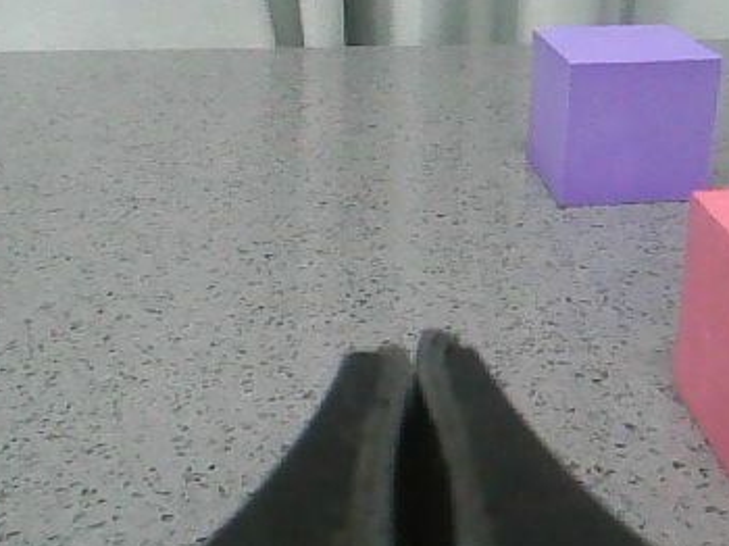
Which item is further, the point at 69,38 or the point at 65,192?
the point at 69,38

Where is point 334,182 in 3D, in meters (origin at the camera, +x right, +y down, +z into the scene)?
(-0.013, -0.039, 0.435)

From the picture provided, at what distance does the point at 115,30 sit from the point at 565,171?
1.157 ft

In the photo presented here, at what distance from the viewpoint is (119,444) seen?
272 millimetres

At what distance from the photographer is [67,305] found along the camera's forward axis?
1.117 ft

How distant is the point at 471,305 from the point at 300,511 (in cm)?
25.5

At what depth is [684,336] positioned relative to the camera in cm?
28.1

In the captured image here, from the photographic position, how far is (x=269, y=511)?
0.084 m

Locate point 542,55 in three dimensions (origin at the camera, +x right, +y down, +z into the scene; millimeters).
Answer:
(75, -91, 421)

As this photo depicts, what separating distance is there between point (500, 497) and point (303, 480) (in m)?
0.017

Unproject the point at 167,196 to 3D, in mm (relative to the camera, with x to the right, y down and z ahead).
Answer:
(-81, -31, 423)

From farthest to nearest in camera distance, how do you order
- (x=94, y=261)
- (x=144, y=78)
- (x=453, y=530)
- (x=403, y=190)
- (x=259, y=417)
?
(x=144, y=78)
(x=403, y=190)
(x=94, y=261)
(x=259, y=417)
(x=453, y=530)

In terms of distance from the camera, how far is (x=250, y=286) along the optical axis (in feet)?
1.148

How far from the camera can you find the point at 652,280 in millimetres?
349

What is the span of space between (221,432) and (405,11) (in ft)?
1.428

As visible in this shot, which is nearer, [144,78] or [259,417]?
[259,417]

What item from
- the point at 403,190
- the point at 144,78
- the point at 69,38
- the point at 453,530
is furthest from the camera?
the point at 69,38

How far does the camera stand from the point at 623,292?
0.340 m

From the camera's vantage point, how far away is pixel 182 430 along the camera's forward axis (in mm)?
277

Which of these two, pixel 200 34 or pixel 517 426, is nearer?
pixel 517 426

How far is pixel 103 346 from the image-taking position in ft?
1.040

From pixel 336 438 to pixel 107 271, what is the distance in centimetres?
27.9

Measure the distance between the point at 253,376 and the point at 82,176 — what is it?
18.6cm
